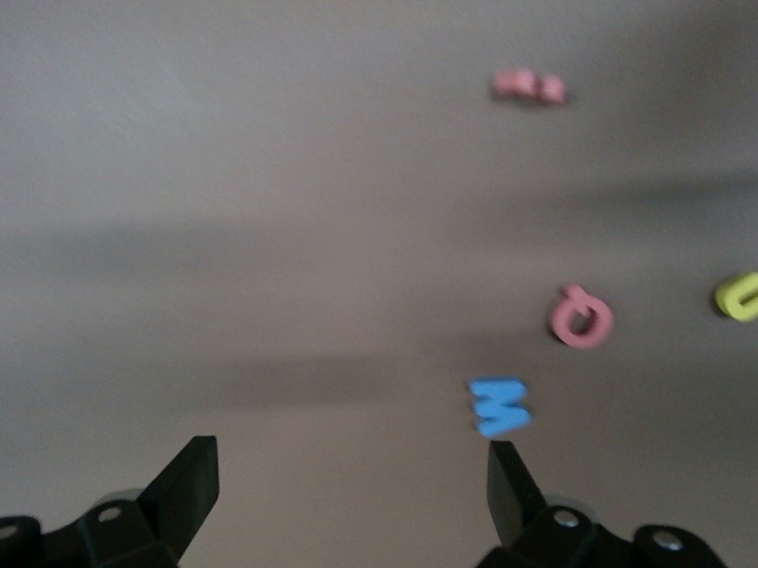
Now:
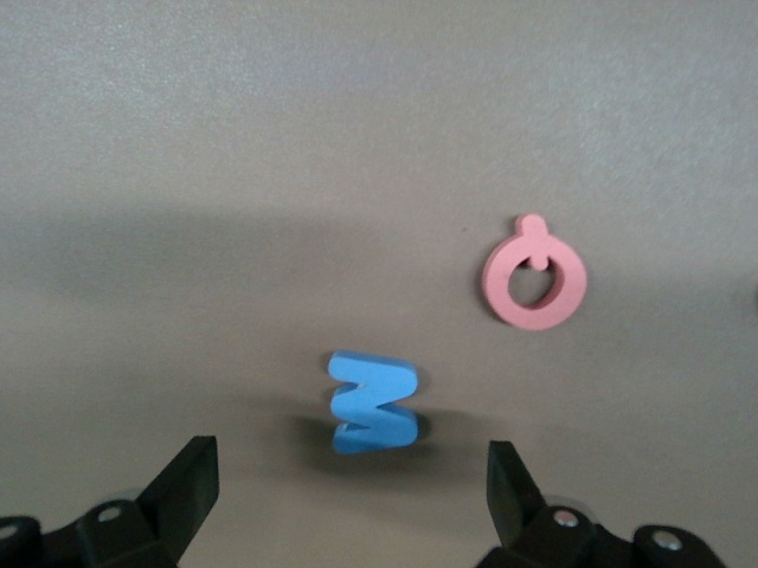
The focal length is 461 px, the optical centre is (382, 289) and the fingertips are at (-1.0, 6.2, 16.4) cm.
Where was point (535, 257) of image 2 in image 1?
[582, 308]
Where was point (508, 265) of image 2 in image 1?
[566, 315]
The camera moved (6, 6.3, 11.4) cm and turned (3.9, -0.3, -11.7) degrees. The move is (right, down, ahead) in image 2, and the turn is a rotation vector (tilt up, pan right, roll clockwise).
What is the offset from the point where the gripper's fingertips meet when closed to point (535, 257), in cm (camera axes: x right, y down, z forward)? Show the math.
In image 1: (582, 308)
Lens distortion: small
Corrected for the turn = (582, 308) rotated by (-3.9, 0.3, 11.7) degrees = (575, 380)
Disparity in y = 380 - 257 = 123 px
Pixels from centre = 380 - 289 = 91 px
Depth = (focal length · move down - pixels from centre · move ahead) / disparity = (461 · 6.3 - 91 · 11.4) / 123 = (2904.3 - 1037.4) / 123 = 1866.9 / 123 = 15.2 cm
Right of the camera = (x - centre x) · depth / focal length = (535 - 382) · 15.2 / 461 = 5.0 cm
Down from the camera = (y - centre y) · depth / focal length = (257 - 289) · 15.2 / 461 = -1.1 cm
Offset = (right, down, depth) - fingertips = (5.0, -1.1, 15.2) - (-1.0, 6.2, 16.4) = (6.0, -7.3, -1.2) cm
Would closing now pinch that exact spot? no
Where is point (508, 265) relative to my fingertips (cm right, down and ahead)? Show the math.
In image 1: (566, 315)
Lens distortion: small
Corrected for the turn = (566, 315) rotated by (-3.9, 0.3, 11.7) degrees = (558, 384)
Disparity in y = 384 - 265 = 119 px
Pixels from centre = 384 - 289 = 95 px
Depth = (focal length · move down - pixels from centre · move ahead) / disparity = (461 · 6.3 - 95 · 11.4) / 119 = (2904.3 - 1083) / 119 = 1821.3 / 119 = 15.3 cm
Right of the camera = (x - centre x) · depth / focal length = (508 - 382) · 15.3 / 461 = 4.2 cm
Down from the camera = (y - centre y) · depth / focal length = (265 - 289) · 15.3 / 461 = -0.8 cm
Offset = (right, down, depth) - fingertips = (4.2, -0.8, 15.3) - (-1.0, 6.2, 16.4) = (5.2, -7.0, -1.1) cm
Would closing now pinch that exact spot? no
